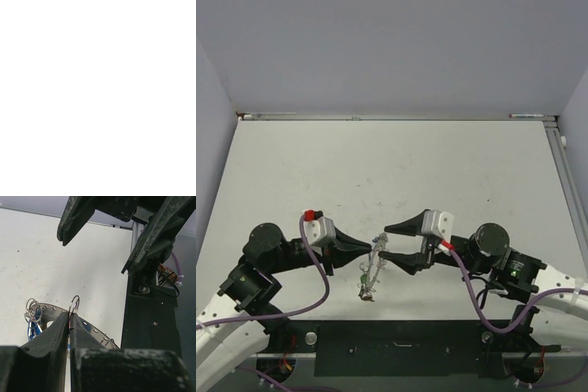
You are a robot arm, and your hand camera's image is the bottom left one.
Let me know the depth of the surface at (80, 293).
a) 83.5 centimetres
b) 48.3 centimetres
b
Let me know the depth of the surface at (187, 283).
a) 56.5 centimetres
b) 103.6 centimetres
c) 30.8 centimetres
a
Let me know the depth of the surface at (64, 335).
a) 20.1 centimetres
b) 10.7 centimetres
b
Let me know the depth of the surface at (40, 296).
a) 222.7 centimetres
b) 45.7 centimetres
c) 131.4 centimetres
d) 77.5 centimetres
b
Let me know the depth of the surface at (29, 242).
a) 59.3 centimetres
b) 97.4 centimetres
a
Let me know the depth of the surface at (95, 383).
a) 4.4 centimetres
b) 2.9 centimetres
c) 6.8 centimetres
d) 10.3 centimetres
b
